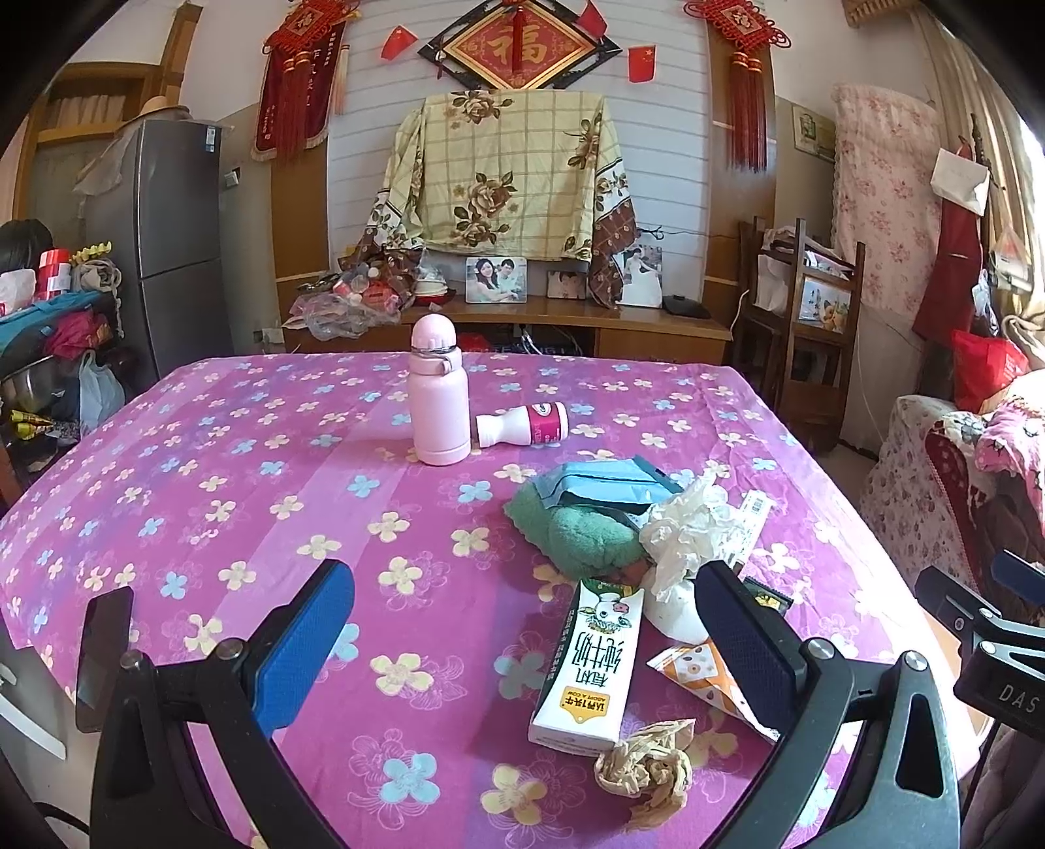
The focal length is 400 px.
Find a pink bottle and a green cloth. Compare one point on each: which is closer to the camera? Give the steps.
Pink bottle: at (437, 384), depth ≈ 41.0 cm
Green cloth: at (586, 543), depth ≈ 29.2 cm
Depths: 29.2 < 41.0
Closer: green cloth
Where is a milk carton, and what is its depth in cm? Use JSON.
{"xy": [578, 714], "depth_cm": 17.9}
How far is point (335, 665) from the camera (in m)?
0.233
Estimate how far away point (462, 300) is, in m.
1.576
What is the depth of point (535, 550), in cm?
34.5
